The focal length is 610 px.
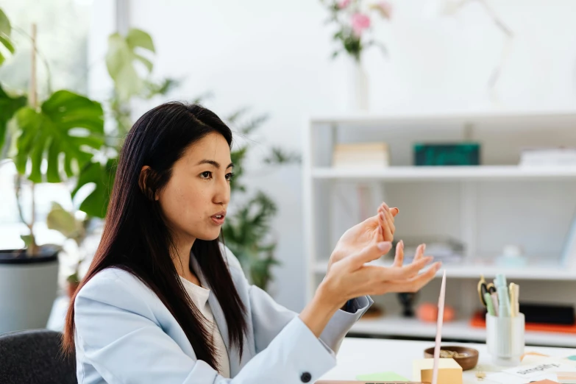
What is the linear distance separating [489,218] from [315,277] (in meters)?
0.82

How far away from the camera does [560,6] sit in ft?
8.57

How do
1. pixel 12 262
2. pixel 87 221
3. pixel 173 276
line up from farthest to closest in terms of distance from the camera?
pixel 87 221
pixel 12 262
pixel 173 276

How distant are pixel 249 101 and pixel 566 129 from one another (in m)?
1.45

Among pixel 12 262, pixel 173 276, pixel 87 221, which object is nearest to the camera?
pixel 173 276

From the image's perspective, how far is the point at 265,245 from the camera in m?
2.95

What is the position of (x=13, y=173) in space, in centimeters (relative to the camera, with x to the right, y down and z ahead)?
(-107, -7, 236)

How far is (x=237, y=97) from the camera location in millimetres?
3006

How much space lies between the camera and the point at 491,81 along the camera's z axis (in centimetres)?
249

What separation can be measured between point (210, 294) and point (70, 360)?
12.8 inches

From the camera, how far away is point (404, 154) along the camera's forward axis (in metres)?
2.80

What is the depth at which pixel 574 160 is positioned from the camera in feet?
7.64

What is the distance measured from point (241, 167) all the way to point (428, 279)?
74.6 inches

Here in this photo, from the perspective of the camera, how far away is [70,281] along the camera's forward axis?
242 centimetres

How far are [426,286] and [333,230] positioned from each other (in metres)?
0.50

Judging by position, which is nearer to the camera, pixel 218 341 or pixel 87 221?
pixel 218 341

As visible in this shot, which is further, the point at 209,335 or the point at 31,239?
the point at 31,239

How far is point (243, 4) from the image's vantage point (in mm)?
2992

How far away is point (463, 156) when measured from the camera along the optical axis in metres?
2.48

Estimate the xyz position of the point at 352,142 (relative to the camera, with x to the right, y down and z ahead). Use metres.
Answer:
(0.30, -0.23, 2.86)

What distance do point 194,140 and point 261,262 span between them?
1543 millimetres

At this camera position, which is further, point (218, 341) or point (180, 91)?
point (180, 91)

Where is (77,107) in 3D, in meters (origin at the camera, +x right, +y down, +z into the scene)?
(-0.70, -0.28, 2.01)
